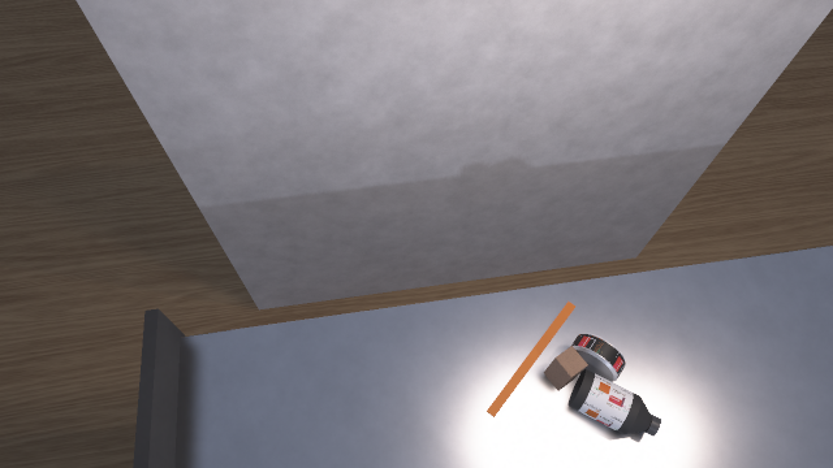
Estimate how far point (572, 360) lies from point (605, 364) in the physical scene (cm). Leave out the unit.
5
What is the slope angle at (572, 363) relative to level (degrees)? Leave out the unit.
1
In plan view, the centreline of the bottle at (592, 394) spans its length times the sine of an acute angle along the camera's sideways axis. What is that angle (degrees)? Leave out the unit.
64
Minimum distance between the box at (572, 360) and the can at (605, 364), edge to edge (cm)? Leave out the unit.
1
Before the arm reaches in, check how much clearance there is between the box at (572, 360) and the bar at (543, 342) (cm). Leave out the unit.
2
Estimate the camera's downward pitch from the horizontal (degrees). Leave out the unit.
61
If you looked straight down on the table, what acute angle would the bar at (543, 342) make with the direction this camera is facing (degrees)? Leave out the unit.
37
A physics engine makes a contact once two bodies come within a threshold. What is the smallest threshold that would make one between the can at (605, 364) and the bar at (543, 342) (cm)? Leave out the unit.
4
